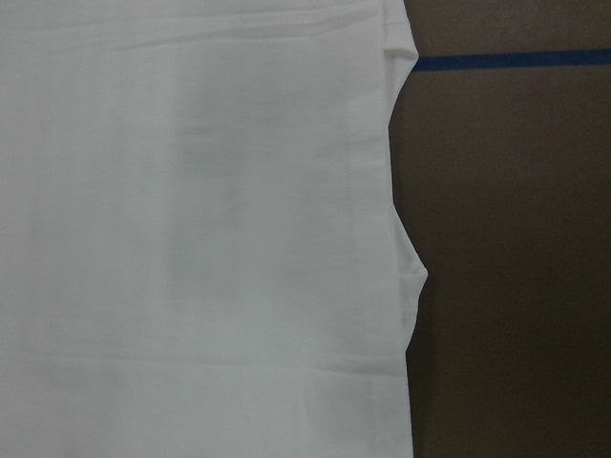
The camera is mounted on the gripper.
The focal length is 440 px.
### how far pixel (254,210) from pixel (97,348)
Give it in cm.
14.5

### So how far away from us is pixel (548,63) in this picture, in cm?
27.8

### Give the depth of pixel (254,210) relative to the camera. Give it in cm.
29.8

